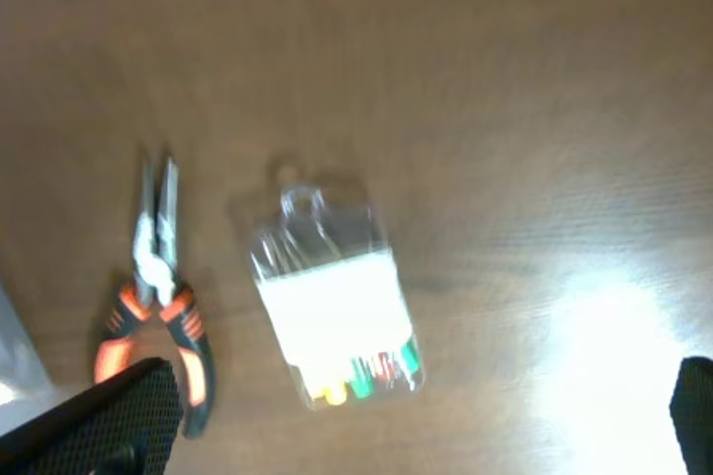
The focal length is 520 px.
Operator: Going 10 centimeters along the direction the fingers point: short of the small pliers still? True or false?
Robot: True
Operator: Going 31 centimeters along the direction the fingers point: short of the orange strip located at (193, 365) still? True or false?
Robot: False
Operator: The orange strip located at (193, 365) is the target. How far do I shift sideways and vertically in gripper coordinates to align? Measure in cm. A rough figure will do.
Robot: Left 13 centimeters; down 13 centimeters
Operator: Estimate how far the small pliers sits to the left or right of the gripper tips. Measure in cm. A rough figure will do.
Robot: Left 14 centimeters
